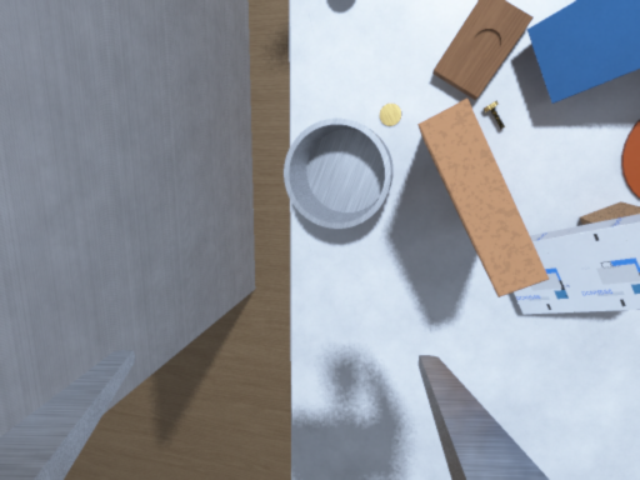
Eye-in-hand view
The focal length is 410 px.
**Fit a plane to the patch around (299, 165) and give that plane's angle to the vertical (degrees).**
2 deg

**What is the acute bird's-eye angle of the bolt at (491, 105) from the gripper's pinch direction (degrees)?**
57 deg

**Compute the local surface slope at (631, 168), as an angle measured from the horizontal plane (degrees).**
1 deg

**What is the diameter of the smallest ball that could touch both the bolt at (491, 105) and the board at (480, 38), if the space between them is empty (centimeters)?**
0.9 centimeters

